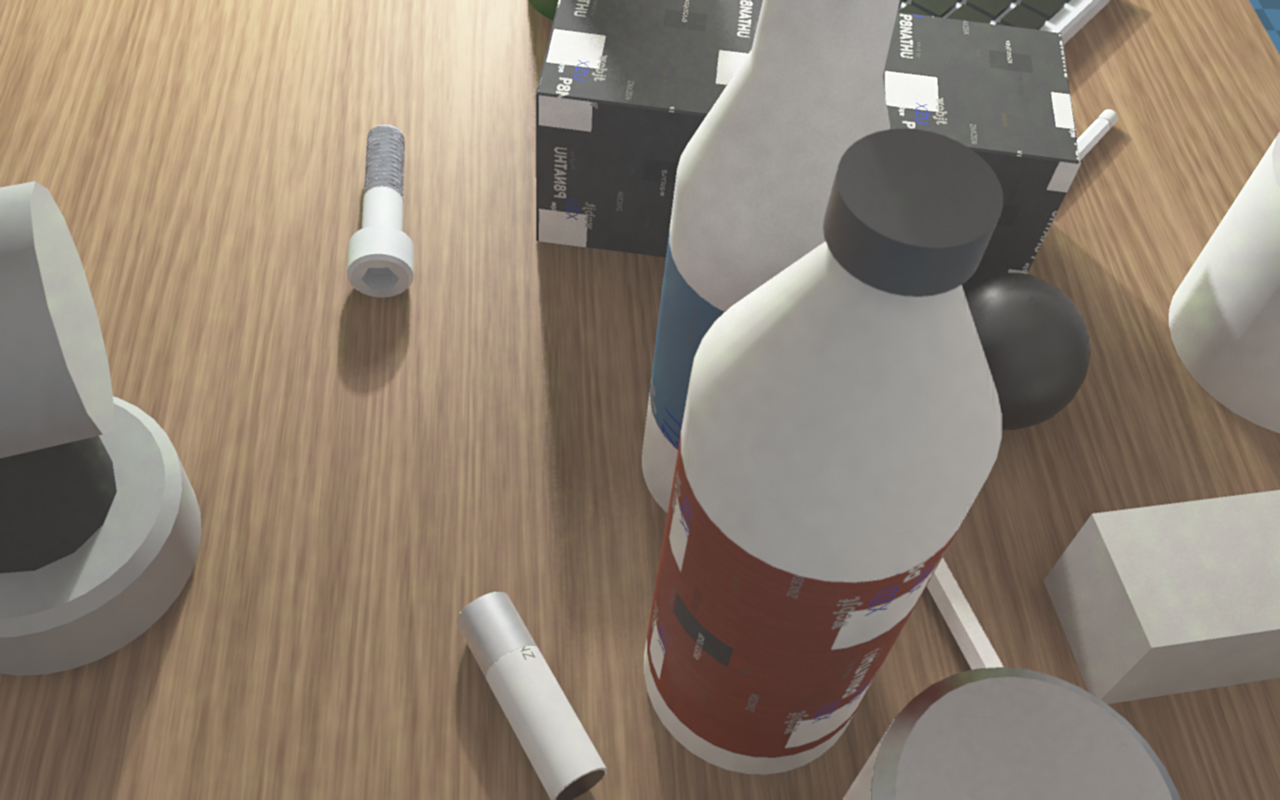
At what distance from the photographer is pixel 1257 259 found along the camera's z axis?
0.428 metres

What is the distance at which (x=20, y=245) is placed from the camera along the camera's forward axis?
285 millimetres

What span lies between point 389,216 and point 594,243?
3.20 inches

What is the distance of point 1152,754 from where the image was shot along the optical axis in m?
0.256

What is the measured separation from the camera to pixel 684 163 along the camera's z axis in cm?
31.9

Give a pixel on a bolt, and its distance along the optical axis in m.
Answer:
[382,220], 0.466 m

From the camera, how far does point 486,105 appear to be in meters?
0.537

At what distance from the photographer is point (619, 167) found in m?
0.453

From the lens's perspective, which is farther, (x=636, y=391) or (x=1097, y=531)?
(x=636, y=391)

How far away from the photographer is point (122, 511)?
36.9 centimetres

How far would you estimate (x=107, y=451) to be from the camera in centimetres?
38.1

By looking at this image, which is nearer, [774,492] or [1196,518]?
[774,492]

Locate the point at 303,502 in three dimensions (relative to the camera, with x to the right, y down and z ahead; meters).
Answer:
(-0.115, 0.035, 0.415)

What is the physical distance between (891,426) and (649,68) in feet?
0.798

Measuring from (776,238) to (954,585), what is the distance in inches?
6.25

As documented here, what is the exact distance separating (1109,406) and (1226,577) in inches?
4.18

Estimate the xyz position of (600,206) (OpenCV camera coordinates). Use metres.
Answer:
(-0.015, -0.075, 0.471)

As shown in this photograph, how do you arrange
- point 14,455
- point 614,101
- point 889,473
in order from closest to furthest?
point 889,473, point 14,455, point 614,101

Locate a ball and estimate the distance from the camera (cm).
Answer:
[1029,344], 40.9 cm
